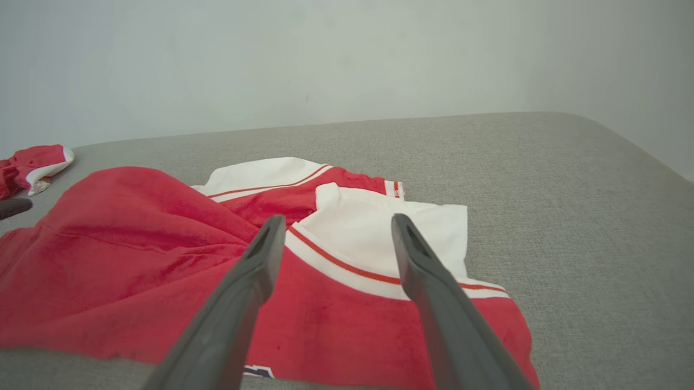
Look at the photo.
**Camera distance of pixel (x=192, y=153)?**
38.7 centimetres

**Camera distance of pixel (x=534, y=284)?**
18.7 centimetres

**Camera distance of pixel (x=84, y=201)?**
20.7 centimetres

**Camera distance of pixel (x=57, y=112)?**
65.5 centimetres

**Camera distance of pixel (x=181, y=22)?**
51.7 centimetres

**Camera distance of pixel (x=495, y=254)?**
20.7 centimetres

